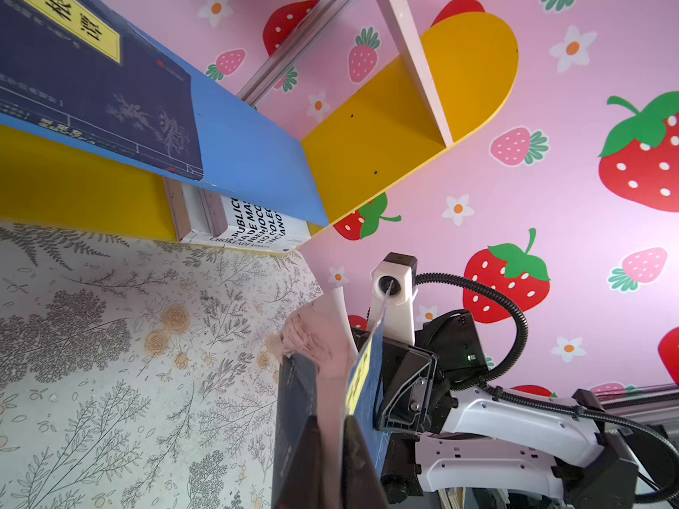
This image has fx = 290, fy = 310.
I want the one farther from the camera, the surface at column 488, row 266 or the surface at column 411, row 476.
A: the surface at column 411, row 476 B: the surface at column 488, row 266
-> B
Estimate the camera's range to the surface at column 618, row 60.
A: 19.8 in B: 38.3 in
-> A
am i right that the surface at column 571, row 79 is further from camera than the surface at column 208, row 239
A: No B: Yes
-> B
